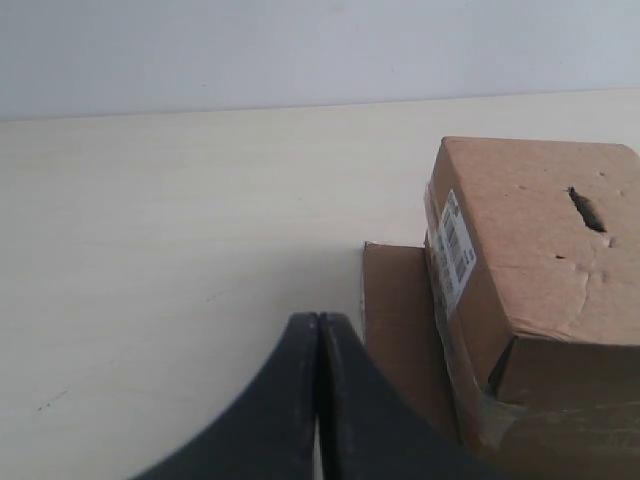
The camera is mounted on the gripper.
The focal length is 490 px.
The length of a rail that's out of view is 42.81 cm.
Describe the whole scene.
A worn brown box with a pale label on its side sits at the right on a light, mostly bare surface, with a flat brown strip beside it. A dark pointed shape, probably part of the gripper, rises from the bottom edge. The background along the top is plain and pale.
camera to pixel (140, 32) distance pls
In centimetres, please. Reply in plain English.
Looking through the camera, pixel (140, 32) is about 58.0cm away.
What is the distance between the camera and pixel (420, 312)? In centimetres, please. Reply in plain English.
The image puts pixel (420, 312) at a depth of 35.4cm.
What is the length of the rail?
The rail is 42.81 cm long.
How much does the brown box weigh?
Can't tell from the photo.
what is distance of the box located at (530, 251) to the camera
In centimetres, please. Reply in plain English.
From the lens, the box located at (530, 251) is about 25.6cm away.
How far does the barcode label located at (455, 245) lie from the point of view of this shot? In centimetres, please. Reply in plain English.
From the viewpoint of this photo, the barcode label located at (455, 245) is 29.6cm away.
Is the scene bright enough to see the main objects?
Yes, it's bright enough.
